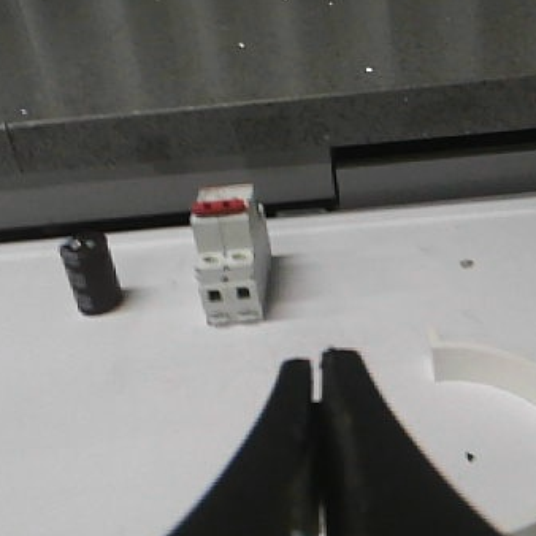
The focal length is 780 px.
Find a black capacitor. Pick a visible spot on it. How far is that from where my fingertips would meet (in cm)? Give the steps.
Where the fingertips would meet: at (333, 416), depth: about 11.7 cm
Black capacitor: at (88, 260), depth: about 48.9 cm
Forward = object depth - fingertip depth = 48.9 - 11.7 = 37.2 cm
Right of the fingertips: about -14.4 cm
Down from the fingertips: about 0.5 cm
Total distance = sqrt(forward^2 + right^2 + down^2) = sqrt(37.2^2 + (-14.4)^2 + 0.5^2) = 39.9 cm
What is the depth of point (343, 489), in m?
0.082
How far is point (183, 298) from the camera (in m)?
0.513
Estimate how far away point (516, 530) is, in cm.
29.8
